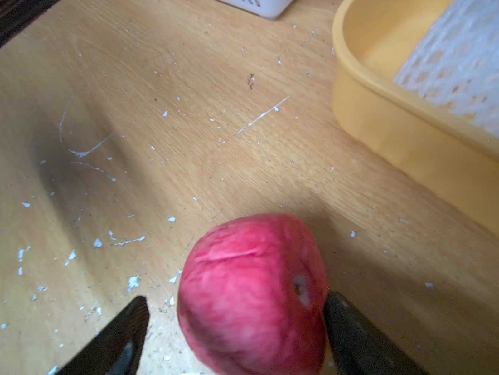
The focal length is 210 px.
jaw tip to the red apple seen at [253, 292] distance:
2.3 centimetres
